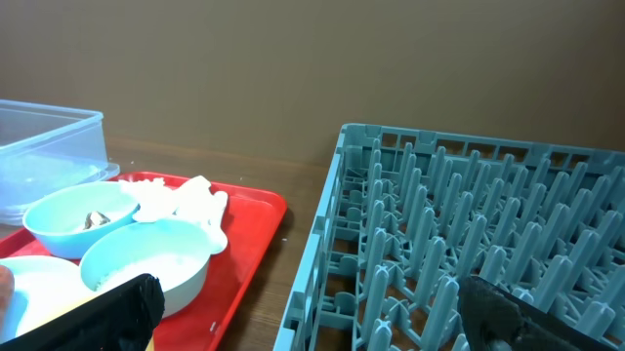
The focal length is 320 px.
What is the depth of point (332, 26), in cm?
52.7
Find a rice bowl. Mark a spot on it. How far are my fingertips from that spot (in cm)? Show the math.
Where the fingertips would meet: at (308, 290), depth ≈ 9.5 cm
Rice bowl: at (146, 258), depth ≈ 34.4 cm
Ahead = object depth - fingertip depth = 34.4 - 9.5 = 24.9 cm
Right of the fingertips ≈ -17.7 cm
Down from the fingertips ≈ 5.7 cm
Total distance = √(ahead² + right² + down²) = √(24.9² + (-17.7)² + 5.7²) = 31.1 cm
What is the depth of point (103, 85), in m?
0.671
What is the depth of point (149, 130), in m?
0.695
